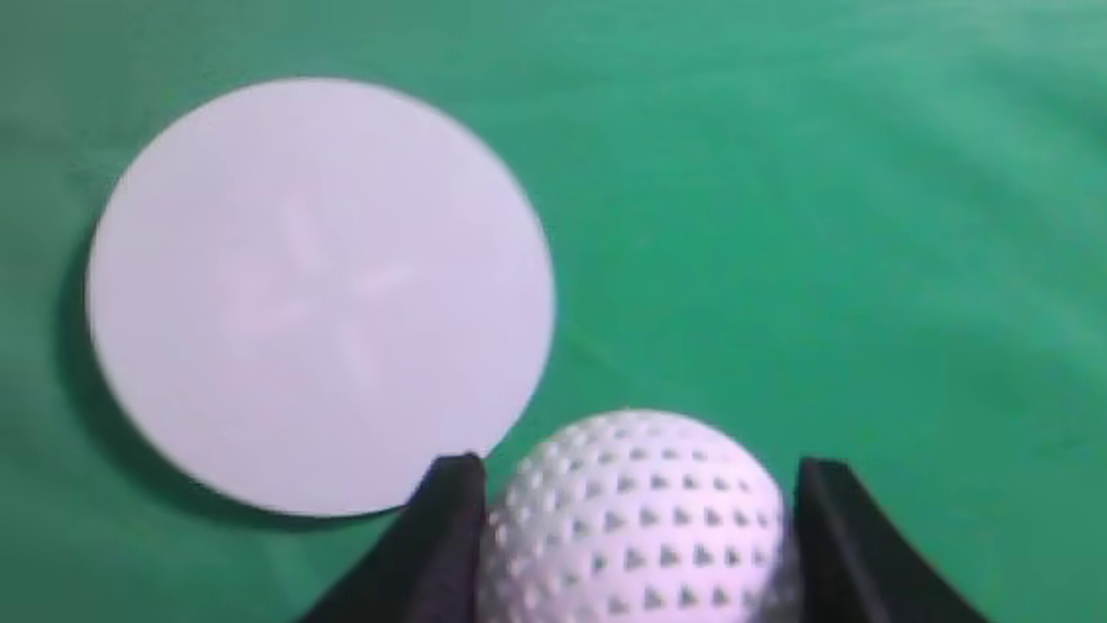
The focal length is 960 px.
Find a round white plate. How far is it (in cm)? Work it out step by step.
Position in the image: (321, 278)
Opposite edges: (124, 410), (512, 179)
Size in pixels = sqrt((512 - 124)^2 + (410 - 179)^2) = 452 px
Physical size ≈ 11.9 cm
Depth = focal length * physical size / size in pixels = 960 * 11.9 / 452 = 25.3 cm
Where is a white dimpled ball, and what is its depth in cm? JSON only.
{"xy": [640, 590], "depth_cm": 9.8}
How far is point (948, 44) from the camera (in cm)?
26.5
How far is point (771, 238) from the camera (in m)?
0.267
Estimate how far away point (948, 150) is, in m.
0.266
